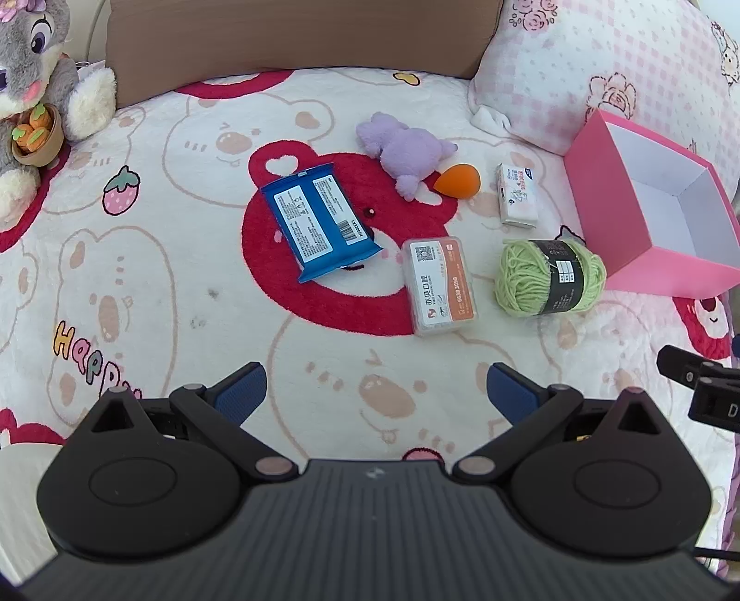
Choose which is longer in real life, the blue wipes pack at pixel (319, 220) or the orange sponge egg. the blue wipes pack
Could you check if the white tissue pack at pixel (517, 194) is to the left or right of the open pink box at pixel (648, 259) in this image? left
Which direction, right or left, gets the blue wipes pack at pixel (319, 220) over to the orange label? right
